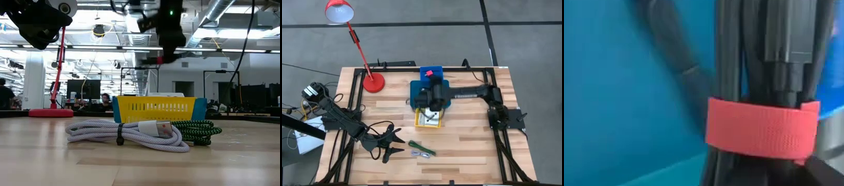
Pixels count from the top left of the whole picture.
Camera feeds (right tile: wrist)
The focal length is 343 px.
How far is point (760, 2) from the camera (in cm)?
8.6
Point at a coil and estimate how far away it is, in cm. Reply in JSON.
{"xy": [775, 183], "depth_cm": 9.0}
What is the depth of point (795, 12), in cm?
8.3
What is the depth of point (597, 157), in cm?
25.6
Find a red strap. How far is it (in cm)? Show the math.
Pixel: (760, 127)
Endpoints: (707, 122), (816, 133)
Span in the image = sqrt((816 - 707)**2 + (133 - 122)**2) = 110 px
Actual span ~ 2.9 cm
Depth = focal length * actual span / span in the image = 343 * 2.9 / 110 = 9.0 cm
